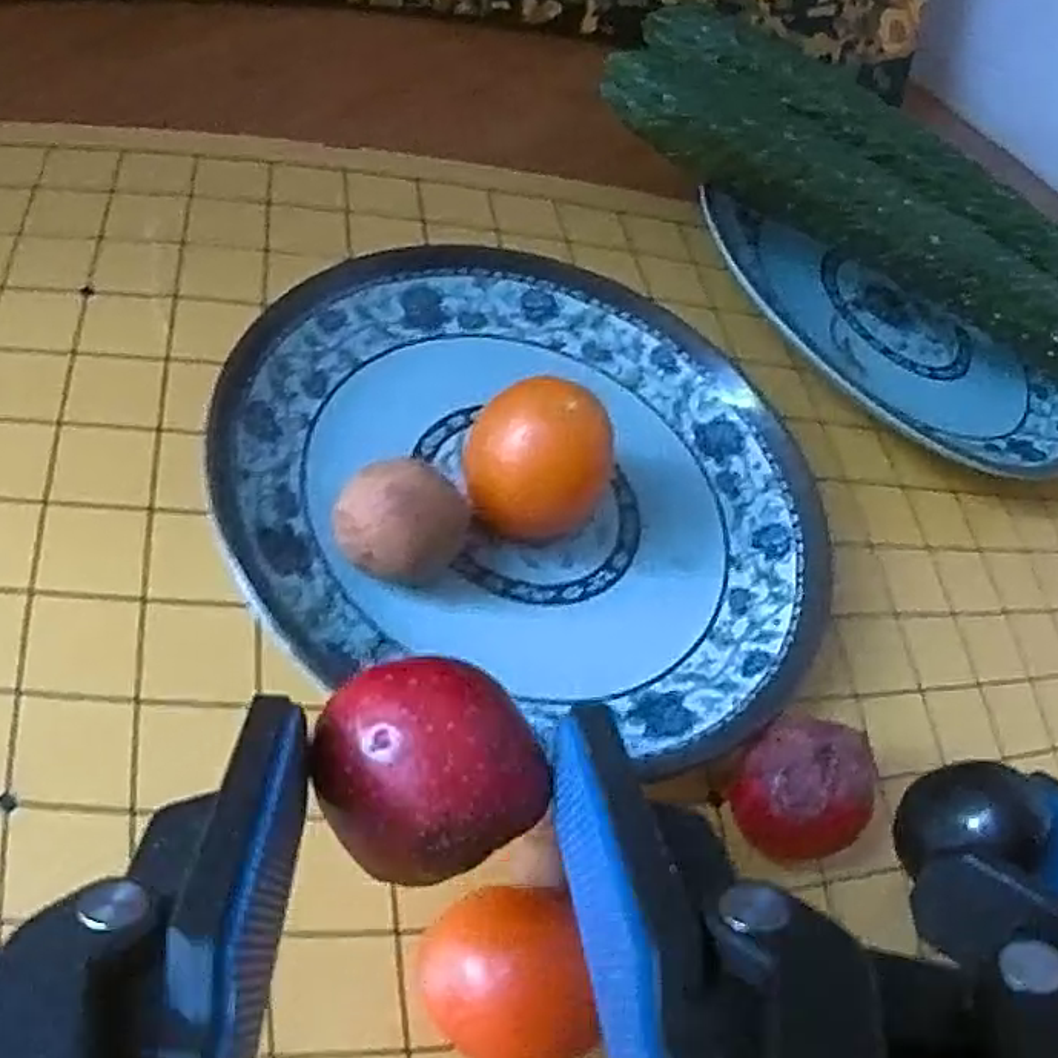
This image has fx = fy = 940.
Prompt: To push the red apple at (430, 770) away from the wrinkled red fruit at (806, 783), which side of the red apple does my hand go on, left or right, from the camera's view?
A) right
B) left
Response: A

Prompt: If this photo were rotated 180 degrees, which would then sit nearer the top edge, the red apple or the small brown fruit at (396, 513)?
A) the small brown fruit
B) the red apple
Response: B

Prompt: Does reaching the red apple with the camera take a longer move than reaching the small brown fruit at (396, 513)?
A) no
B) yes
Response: A

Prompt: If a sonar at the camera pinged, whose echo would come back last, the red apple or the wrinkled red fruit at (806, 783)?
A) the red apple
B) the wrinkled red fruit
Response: B

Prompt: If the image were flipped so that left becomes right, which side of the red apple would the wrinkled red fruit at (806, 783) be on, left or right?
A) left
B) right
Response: A

